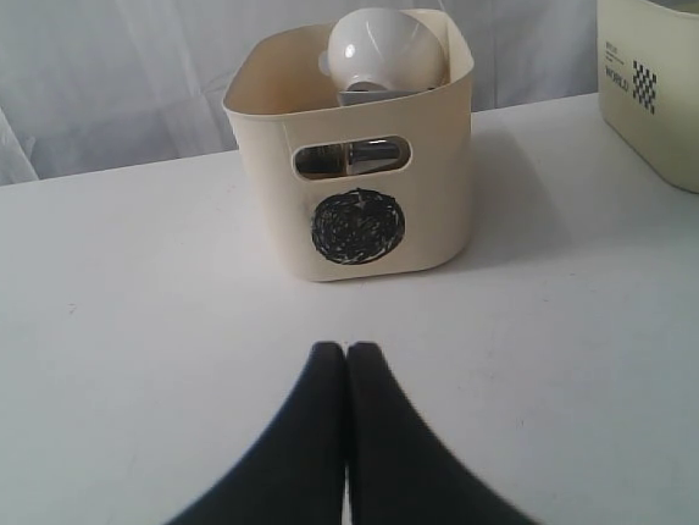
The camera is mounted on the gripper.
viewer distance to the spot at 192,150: 79.8 centimetres.
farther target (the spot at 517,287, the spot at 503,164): The spot at 503,164.
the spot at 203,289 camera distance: 48.4 centimetres.
